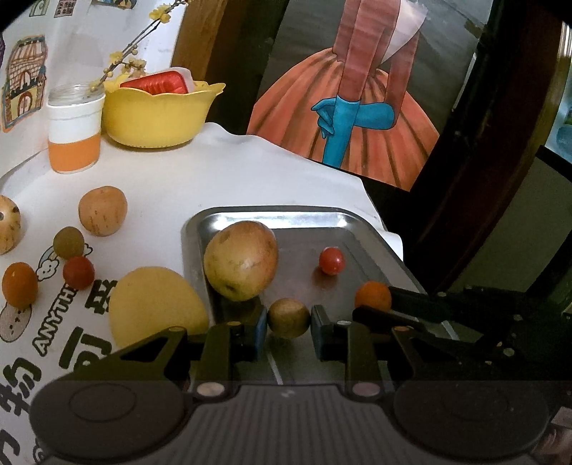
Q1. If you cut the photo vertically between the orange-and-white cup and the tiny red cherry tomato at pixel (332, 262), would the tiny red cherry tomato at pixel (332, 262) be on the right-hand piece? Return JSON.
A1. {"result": "yes"}

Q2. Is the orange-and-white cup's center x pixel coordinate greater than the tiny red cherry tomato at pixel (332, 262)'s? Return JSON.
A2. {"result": "no"}

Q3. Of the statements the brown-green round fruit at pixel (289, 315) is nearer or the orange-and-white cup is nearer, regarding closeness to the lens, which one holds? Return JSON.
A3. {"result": "the brown-green round fruit is nearer"}

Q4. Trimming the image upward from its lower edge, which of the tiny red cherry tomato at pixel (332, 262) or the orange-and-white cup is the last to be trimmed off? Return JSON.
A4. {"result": "the orange-and-white cup"}

